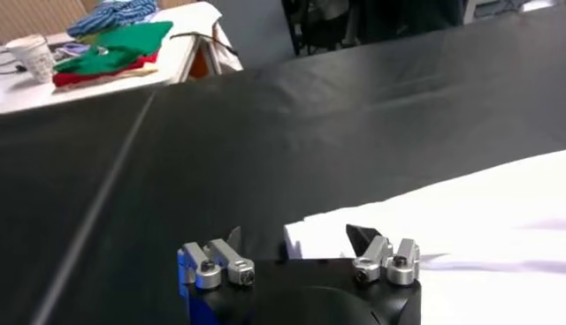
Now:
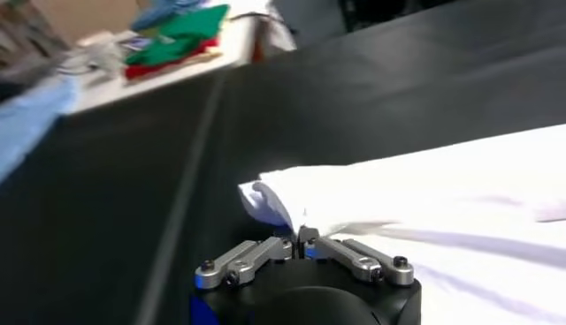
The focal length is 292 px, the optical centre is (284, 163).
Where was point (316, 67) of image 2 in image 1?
[233, 102]
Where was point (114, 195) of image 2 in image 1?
out of view
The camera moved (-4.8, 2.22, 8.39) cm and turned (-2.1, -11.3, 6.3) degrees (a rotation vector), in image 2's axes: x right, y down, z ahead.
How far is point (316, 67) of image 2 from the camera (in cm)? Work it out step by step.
Match in image 1: (233, 102)
Lens distortion: small
With the camera's turn undone = (233, 102) rotated by (2.1, 11.3, -6.3) degrees = (284, 95)
Disparity in x = 284 - 316 = -32 px
Pixels from centre = 284 - 284 = 0 px
Depth = (focal length · move right - pixels from centre · move ahead) / disparity = (292 · (-4.8) - 0 · 8.39) / (-32) = (-1401.6 - 0) / (-32) = -1401.6 / (-32) = 43.8 cm
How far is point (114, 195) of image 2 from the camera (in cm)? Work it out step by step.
Match in image 1: out of view, so can't triangulate
Depth by eye ≈ 41.8 cm
